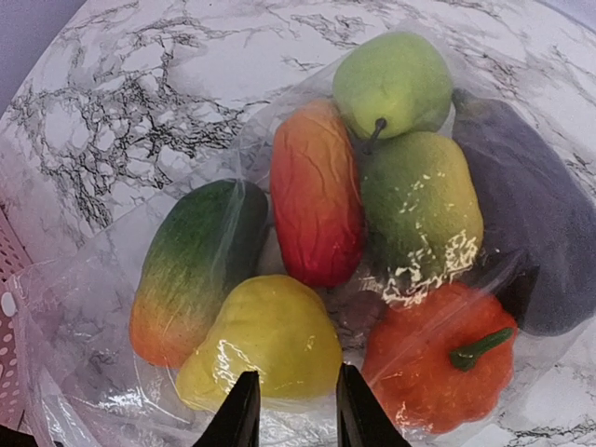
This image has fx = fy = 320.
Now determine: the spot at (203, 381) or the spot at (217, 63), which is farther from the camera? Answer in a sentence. Of the spot at (203, 381) and the spot at (217, 63), the more distant from the viewpoint is the spot at (217, 63).
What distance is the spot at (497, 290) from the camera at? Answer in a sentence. The camera sees the spot at (497, 290) at a depth of 0.120 meters.
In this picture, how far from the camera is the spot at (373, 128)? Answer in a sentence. The spot at (373, 128) appears at a camera distance of 0.140 meters.
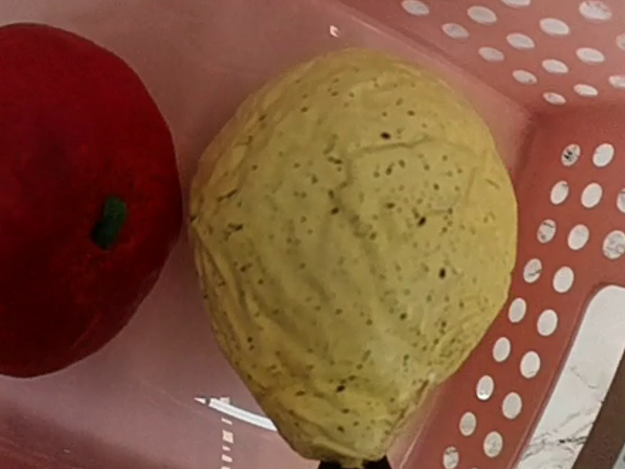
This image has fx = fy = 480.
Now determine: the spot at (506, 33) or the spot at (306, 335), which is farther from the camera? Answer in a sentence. Of the spot at (506, 33) and the spot at (306, 335), the more distant from the viewpoint is the spot at (506, 33).
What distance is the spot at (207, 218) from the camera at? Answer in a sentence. The camera sees the spot at (207, 218) at a depth of 0.085 meters.
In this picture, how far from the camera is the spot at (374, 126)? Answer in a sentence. The spot at (374, 126) appears at a camera distance of 0.082 meters.
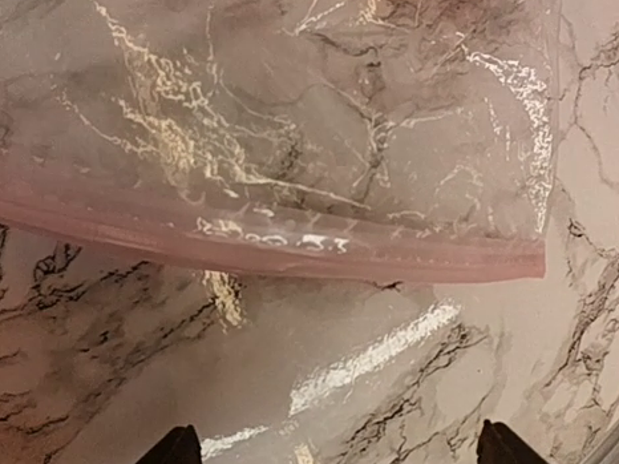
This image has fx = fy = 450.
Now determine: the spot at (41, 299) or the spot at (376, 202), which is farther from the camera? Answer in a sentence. Of the spot at (41, 299) and the spot at (376, 202), the more distant from the viewpoint is the spot at (376, 202).
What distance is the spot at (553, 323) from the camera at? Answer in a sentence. The camera sees the spot at (553, 323) at a depth of 0.192 meters.
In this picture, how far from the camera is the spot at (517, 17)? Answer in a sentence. The spot at (517, 17) appears at a camera distance of 0.196 meters.
